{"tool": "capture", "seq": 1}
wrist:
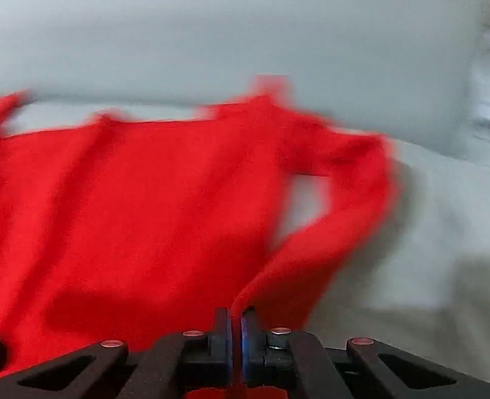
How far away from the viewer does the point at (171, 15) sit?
36.7 cm from the camera.
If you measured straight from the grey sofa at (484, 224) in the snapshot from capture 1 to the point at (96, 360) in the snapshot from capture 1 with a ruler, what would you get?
Best guess: 27.4 cm.
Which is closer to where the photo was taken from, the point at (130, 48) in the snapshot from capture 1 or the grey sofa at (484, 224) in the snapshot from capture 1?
The nearer one is the grey sofa at (484, 224) in the snapshot from capture 1.
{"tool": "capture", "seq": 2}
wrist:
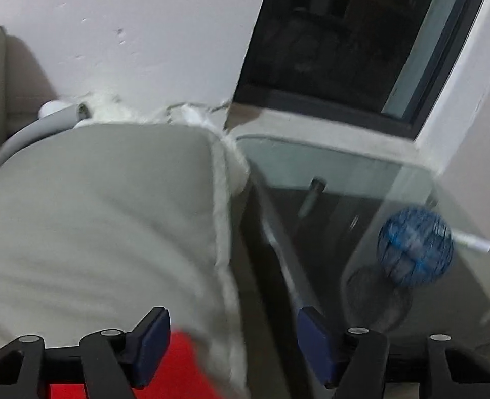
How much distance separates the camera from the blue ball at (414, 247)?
That's 38.0 cm.
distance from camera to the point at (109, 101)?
About 48.4 cm.
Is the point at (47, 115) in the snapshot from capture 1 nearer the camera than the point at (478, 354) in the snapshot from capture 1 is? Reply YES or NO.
NO.
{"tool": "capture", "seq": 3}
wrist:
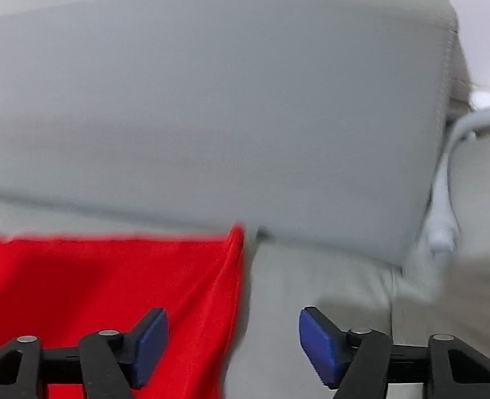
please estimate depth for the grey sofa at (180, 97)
It's roughly 36.0 cm from the lens.
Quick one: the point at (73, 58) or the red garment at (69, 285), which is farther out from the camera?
The point at (73, 58), by depth.
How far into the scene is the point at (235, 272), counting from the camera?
31.5 cm or so.
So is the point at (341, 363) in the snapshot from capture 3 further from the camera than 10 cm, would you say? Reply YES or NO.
NO.
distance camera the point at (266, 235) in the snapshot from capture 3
The point at (266, 235) in the snapshot from capture 3 sits about 35.8 cm away.
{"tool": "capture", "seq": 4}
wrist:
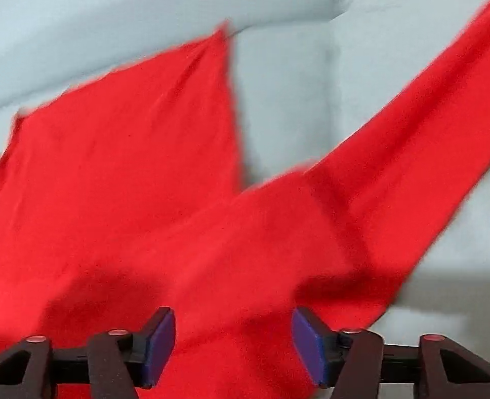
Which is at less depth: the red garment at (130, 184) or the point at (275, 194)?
That's the point at (275, 194).
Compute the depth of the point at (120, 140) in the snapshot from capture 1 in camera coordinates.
33.4 cm.
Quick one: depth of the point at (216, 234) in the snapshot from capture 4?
23.8 cm from the camera.
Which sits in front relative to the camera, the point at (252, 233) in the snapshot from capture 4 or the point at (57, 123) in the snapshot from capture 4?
The point at (252, 233) in the snapshot from capture 4 sits closer.
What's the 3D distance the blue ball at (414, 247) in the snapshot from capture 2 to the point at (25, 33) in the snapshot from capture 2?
roughly 55.5 cm
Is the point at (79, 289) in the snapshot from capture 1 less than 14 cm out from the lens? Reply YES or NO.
NO.
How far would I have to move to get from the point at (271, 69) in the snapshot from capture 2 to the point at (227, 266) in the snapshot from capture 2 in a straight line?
Roughly 44.6 cm in a straight line.
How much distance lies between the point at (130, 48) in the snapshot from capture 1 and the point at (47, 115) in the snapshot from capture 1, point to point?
It comes to 12.8 cm.
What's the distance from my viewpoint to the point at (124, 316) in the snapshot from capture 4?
The depth is 22.9 cm.
